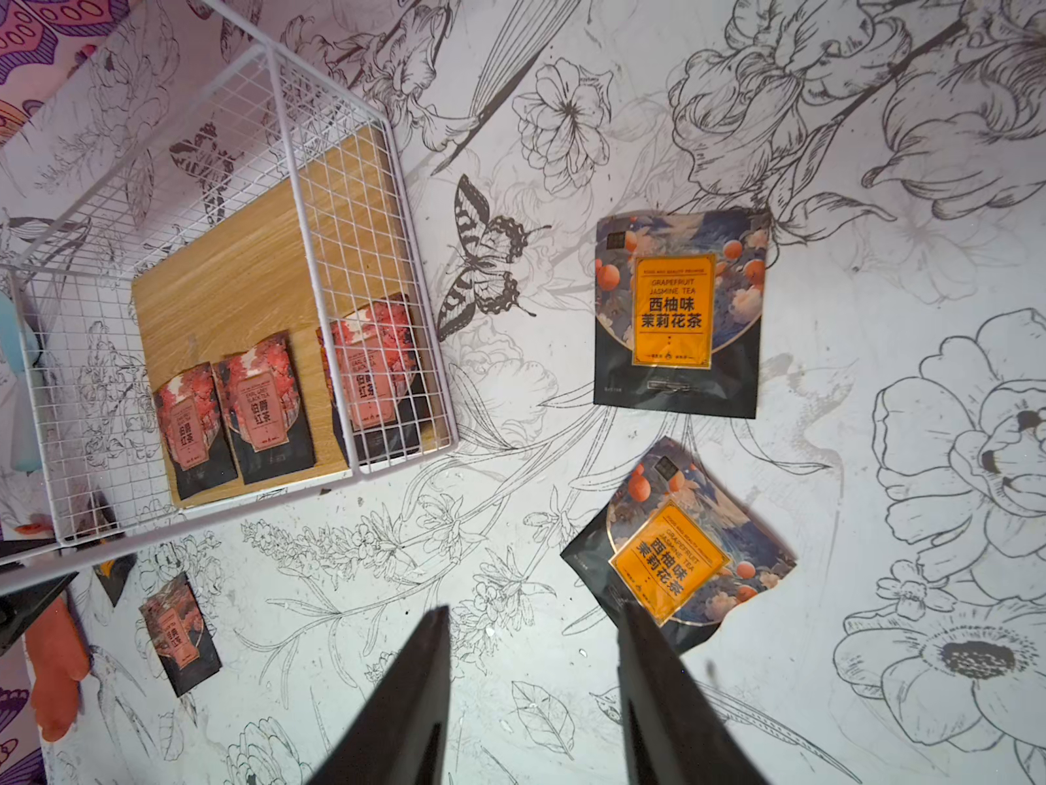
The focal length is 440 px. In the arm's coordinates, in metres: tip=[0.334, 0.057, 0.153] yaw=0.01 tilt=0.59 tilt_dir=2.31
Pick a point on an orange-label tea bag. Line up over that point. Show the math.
Orange-label tea bag: pixel (669, 560)
Spot straight below the gripper: (649, 482)
Gap right in the image: about 0.011 m
Gap up in the image: about -0.035 m
Image right, in the arm's axes = (cos(yaw), sin(yaw)) = (cos(0.01), sin(0.01)) = (1.000, 0.010)
Image up, in the arm's axes = (-sin(yaw), cos(yaw)) = (-0.010, 1.000)
Move = gap right * image right + gap up * image up = 0.011 * (1.000, 0.010) + (-0.035) * (-0.010, 1.000) = (0.011, -0.035) m
Goal = tip + move = (0.334, 0.057) + (0.011, -0.035) = (0.345, 0.022) m
Distance to move = sqrt(0.011^2 + (-0.035)^2) = 0.037 m
Already lined up (within 0.02 m)? 0.037 >= 0.02, so no
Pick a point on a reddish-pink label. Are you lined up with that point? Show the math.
Reddish-pink label: pixel (263, 426)
Spot straight below the gripper: (649, 482)
Gap right in the image: about -0.272 m
Gap up in the image: about 0.014 m
Image right, in the arm's axes = (cos(yaw), sin(yaw)) = (cos(0.01), sin(0.01)) = (1.000, 0.010)
Image up, in the arm's axes = (-sin(yaw), cos(yaw)) = (-0.010, 1.000)
Move = gap right * image right + gap up * image up = -0.272 * (1.000, 0.010) + 0.014 * (-0.010, 1.000) = (-0.272, 0.011) m
Goal = tip + move = (0.334, 0.057) + (-0.272, 0.011) = (0.062, 0.068) m
Distance to move = sqrt((-0.272)^2 + 0.011^2) = 0.272 m
Lined up (within 0.02 m)? 0.272 >= 0.02, so no
